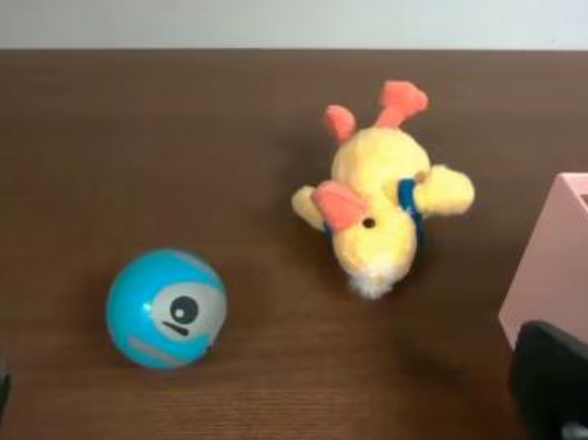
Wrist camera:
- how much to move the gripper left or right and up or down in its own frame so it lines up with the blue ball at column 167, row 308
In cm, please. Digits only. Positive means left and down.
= (+4.3, +9.3)
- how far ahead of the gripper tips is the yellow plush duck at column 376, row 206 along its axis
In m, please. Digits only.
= 0.199
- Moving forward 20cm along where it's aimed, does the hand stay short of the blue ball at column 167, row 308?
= No.
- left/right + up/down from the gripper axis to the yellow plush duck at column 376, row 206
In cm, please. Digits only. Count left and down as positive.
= (-6.6, +8.8)
